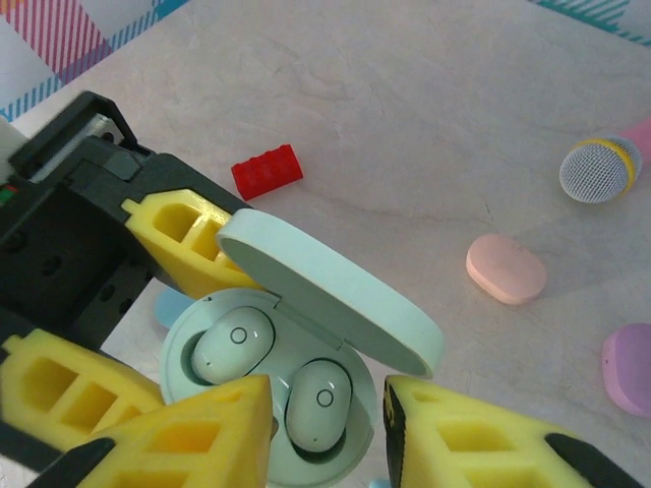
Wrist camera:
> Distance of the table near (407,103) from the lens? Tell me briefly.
The camera sees the table near (407,103) at a depth of 41.9 cm.
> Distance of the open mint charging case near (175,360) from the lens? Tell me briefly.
The camera sees the open mint charging case near (175,360) at a depth of 10.0 cm.
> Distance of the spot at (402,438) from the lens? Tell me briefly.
The camera sees the spot at (402,438) at a depth of 7.5 cm.
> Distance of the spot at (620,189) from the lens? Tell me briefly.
The camera sees the spot at (620,189) at a depth of 30.5 cm.
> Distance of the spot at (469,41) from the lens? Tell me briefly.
The camera sees the spot at (469,41) at a depth of 44.7 cm.
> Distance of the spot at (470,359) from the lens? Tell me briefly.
The camera sees the spot at (470,359) at a depth of 29.8 cm.
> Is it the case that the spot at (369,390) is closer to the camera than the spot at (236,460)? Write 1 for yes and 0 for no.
0
